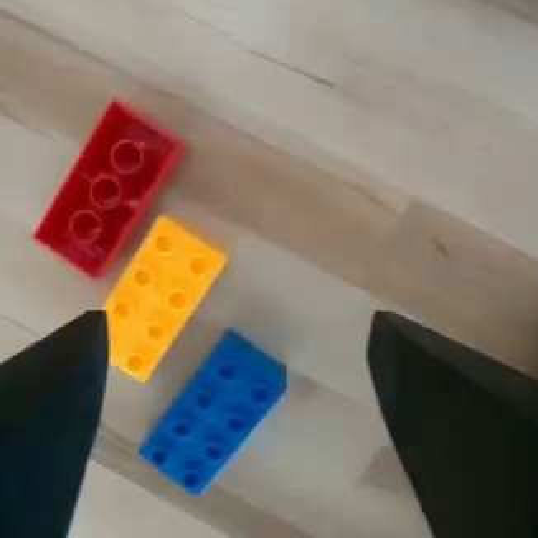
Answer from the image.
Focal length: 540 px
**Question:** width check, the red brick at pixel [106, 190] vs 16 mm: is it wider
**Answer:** yes

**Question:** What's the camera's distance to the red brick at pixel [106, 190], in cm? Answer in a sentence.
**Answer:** From where the picture was taken, the red brick at pixel [106, 190] is about 22.1 cm away.

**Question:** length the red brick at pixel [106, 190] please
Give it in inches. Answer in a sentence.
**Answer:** The longest measurement of the red brick at pixel [106, 190] is around 2.7 in.

